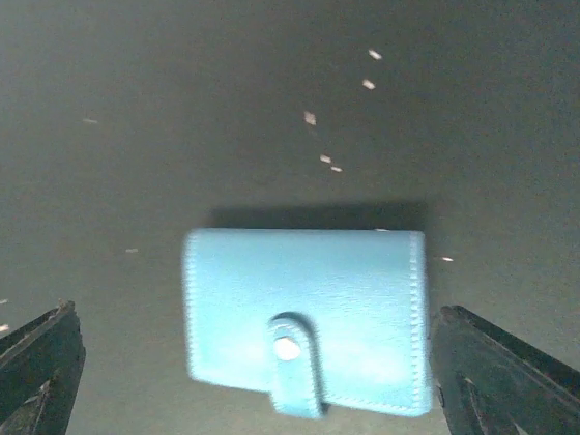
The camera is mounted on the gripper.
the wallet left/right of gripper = Right.
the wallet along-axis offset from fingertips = 60 mm.
